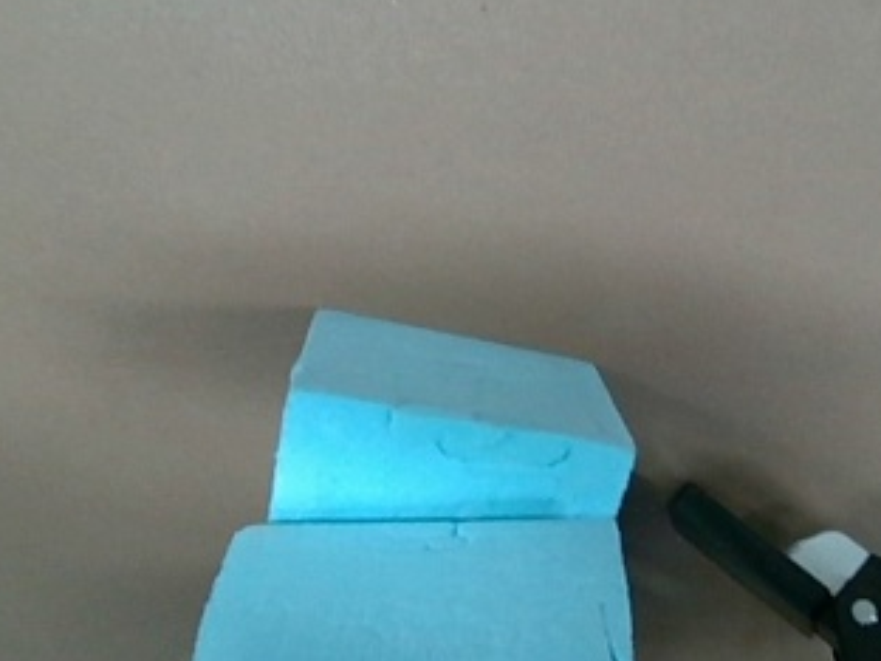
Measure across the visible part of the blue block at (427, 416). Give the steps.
Physical size ≈ 6.0 cm
Endpoints: (283, 416), (619, 416)
Apparent size = 619 − 283 = 336 px
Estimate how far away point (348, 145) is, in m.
0.23
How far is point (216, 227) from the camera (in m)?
0.23
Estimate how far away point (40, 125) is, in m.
0.22
